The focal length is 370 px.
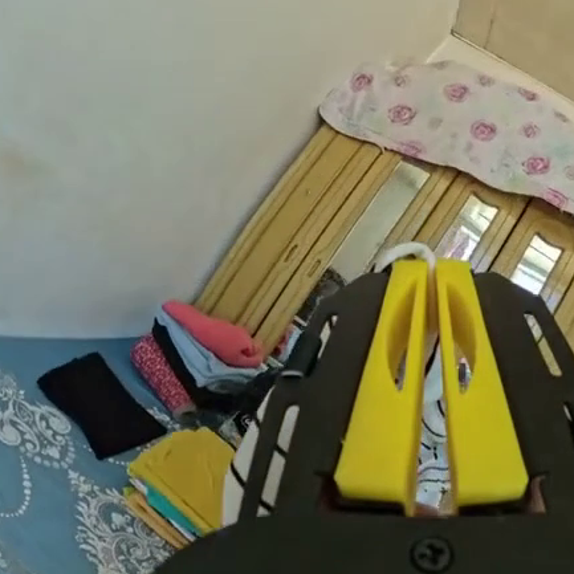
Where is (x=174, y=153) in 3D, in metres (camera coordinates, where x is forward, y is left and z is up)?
(1.428, 0.464, 0.500)

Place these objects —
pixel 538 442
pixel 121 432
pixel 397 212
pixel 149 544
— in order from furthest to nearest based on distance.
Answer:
1. pixel 397 212
2. pixel 121 432
3. pixel 149 544
4. pixel 538 442

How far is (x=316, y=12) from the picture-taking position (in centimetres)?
145.3

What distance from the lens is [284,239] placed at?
2.02 meters

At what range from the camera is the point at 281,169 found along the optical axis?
6.946 ft

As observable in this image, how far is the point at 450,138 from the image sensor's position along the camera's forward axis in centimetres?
179.6

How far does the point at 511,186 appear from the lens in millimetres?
1650

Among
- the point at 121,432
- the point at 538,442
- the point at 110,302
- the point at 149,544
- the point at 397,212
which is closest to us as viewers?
the point at 538,442

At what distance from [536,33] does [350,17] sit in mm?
1616

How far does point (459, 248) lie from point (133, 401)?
1663mm

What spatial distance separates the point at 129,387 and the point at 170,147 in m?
0.92

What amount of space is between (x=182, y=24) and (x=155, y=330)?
116.3 cm

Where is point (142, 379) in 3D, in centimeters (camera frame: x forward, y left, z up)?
(158.1, 63.6, -38.1)

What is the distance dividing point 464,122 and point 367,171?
62.3cm

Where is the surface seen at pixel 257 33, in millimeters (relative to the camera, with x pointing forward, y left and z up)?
(1323, 191, 980)

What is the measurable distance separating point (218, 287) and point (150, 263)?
497 mm

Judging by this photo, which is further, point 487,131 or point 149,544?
point 487,131

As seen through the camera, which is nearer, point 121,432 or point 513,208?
point 121,432

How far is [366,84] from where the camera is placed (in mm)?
1976

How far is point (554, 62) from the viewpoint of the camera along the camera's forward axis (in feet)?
6.73

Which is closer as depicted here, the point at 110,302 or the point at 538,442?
the point at 538,442

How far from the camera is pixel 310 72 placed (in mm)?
1745

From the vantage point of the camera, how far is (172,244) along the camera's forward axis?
1750 mm
